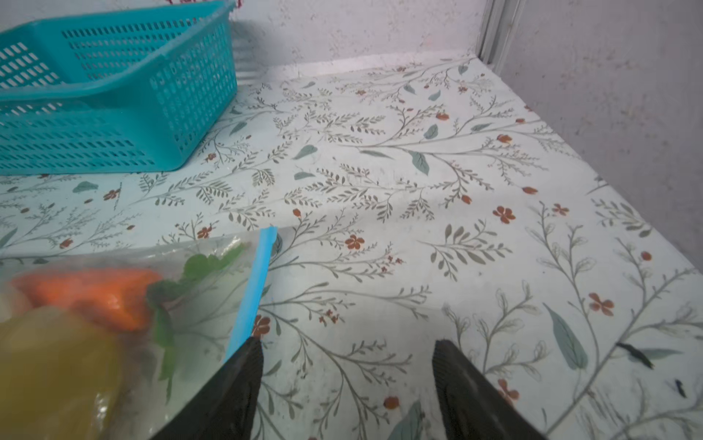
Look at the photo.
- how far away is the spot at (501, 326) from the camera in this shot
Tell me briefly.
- Close to 15.6 cm.
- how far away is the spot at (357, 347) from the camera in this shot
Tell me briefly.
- Close to 15.6 cm.
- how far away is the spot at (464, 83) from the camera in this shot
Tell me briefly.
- Close to 35.5 cm.
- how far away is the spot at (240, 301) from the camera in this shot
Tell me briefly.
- Close to 18.2 cm.
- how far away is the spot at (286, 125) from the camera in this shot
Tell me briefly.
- Close to 32.6 cm.
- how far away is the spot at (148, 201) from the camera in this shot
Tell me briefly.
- Close to 25.7 cm.
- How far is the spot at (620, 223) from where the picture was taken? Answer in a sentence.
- The camera is 19.4 cm from the spot at (620, 223).
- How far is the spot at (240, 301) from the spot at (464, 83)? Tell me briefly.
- Roughly 38.5 cm in a straight line.
